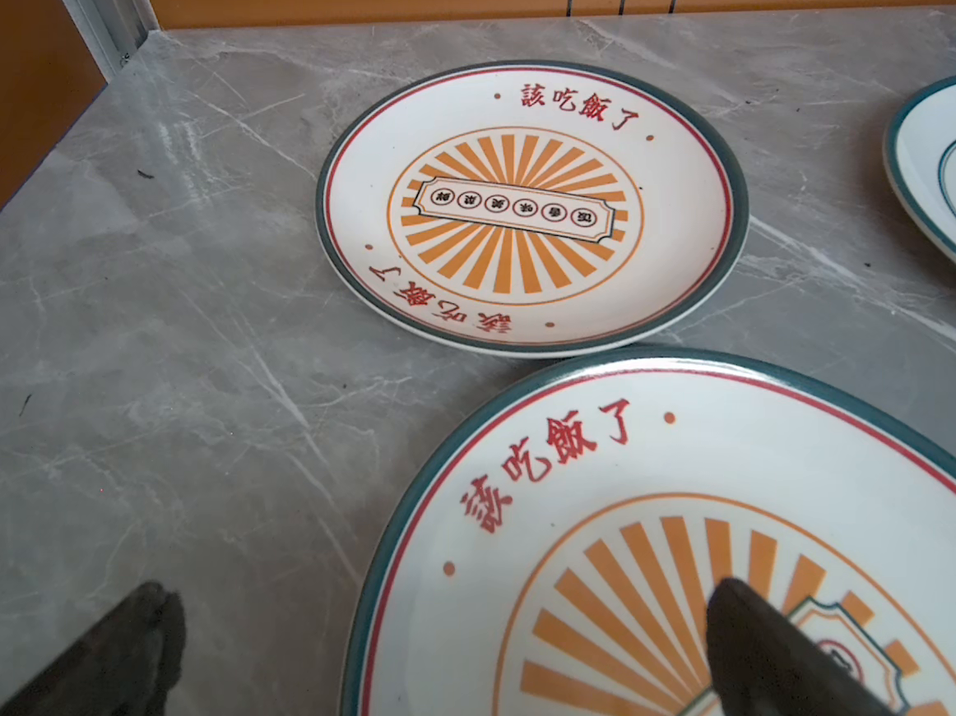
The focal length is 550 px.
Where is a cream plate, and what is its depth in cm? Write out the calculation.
Pixel: (535, 198)
Edges: (317, 208), (746, 208)
Size in pixels = 746 - 317 = 429 px
True size ≈ 17.6 cm
Distance from the camera = focal length × true size / size in pixels = 550 × 17.6 / 429 = 22.6 cm
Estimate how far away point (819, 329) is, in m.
0.20
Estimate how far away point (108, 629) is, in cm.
7.6
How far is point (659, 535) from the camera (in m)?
0.16
